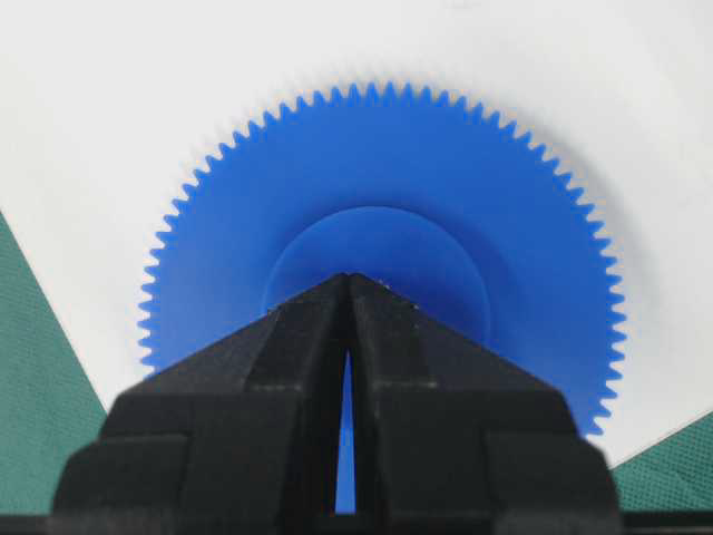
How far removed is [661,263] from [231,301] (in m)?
0.096

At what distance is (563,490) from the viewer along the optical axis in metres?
0.067

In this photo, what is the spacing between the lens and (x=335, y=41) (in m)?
0.163

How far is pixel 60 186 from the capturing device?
0.188 meters

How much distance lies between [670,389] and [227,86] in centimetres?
12.2

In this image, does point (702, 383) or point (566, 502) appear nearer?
point (566, 502)

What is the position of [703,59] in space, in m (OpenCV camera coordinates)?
(0.071, -0.044, 0.146)

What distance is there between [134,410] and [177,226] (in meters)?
0.096

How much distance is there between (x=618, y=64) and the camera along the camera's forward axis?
0.149 m

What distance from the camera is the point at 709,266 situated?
15.4cm

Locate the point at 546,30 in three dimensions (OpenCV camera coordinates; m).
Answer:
(0.041, -0.052, 0.152)

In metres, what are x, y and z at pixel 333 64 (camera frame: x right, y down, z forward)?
(-0.004, -0.048, 0.162)

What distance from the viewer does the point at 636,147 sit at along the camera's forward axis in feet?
0.502

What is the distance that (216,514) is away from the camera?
0.063 m

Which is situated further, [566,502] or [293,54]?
[293,54]

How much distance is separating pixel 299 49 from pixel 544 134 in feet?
0.192

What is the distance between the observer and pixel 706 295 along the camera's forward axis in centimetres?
15.6

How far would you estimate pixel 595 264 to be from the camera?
16.0 cm

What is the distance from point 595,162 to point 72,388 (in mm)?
147

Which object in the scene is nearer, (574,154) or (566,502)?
(566,502)
